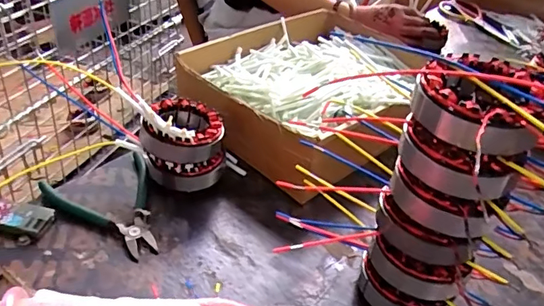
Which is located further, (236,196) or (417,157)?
(236,196)

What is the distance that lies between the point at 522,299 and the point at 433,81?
0.28 m

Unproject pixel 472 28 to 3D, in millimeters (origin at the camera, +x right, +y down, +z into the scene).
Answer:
(427, -265, 1034)

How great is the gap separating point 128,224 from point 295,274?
0.17 m

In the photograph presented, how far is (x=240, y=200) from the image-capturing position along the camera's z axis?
544 millimetres

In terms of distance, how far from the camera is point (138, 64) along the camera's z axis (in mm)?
1395

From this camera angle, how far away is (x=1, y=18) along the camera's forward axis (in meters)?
0.86

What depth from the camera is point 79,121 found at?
1252mm

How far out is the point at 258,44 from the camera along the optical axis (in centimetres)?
70.1

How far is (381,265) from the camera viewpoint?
41.8cm

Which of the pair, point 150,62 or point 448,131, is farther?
point 150,62

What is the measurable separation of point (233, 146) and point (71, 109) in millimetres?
773

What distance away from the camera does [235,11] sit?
1.09 metres

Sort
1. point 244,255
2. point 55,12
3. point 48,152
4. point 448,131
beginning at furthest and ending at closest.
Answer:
point 48,152 > point 55,12 > point 244,255 > point 448,131

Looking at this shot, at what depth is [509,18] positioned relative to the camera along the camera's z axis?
1084 millimetres

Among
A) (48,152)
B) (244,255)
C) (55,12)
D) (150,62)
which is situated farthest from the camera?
(150,62)

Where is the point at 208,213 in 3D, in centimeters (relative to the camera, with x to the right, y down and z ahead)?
(-6.9, 6.6, 52.5)

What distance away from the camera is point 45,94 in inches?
40.15

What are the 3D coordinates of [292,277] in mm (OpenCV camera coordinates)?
(20, 120, 468)

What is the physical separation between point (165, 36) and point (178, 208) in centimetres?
98.4

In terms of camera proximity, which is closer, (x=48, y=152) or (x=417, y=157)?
(x=417, y=157)

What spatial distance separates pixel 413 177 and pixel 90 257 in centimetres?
30.5

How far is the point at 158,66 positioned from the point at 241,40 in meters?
0.84
